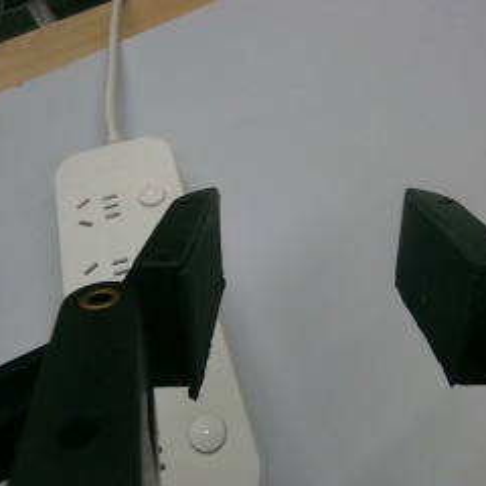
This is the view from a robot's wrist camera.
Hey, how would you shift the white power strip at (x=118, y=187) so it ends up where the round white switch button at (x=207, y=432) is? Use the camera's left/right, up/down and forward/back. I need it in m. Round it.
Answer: 0.06 m to the right, then 0.11 m down, then 0.07 m back
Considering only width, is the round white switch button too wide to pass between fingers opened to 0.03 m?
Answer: nope
